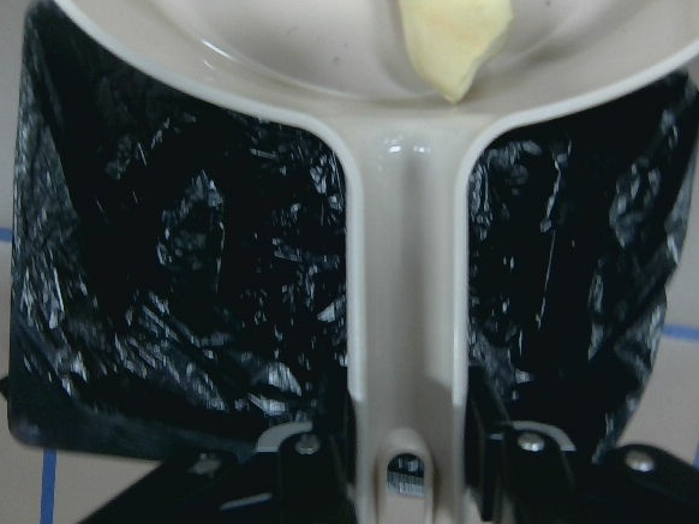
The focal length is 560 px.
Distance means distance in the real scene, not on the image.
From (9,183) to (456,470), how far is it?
0.38 meters

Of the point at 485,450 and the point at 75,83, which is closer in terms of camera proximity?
the point at 485,450

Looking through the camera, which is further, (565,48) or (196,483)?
(565,48)

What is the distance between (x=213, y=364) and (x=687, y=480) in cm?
25.2

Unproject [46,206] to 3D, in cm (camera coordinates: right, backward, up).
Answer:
(-15.5, -29.2, 2.9)

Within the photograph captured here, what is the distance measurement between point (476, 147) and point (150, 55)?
0.312 ft

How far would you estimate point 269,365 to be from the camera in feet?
1.02

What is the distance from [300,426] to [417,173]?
0.07 m

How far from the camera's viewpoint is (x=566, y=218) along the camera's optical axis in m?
0.29

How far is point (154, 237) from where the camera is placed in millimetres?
300

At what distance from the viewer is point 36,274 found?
11.66 inches

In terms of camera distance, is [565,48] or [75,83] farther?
[75,83]

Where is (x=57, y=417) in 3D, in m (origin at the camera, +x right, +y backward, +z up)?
(-0.156, -0.303, -0.083)

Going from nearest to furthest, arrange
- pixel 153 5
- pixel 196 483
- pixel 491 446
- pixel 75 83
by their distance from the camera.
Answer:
pixel 196 483 → pixel 491 446 → pixel 153 5 → pixel 75 83

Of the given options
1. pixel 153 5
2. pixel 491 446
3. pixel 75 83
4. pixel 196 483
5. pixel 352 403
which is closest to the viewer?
pixel 196 483

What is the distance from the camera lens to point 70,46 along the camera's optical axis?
0.29 metres

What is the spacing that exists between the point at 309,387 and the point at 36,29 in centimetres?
23.2

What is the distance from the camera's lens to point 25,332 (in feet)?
0.97

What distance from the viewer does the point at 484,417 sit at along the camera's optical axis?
0.13 meters

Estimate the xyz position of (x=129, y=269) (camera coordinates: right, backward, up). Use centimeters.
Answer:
(-11.6, -30.1, -0.4)

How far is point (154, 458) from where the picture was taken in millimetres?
310

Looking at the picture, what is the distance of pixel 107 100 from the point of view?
0.953 ft

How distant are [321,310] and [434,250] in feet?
0.54
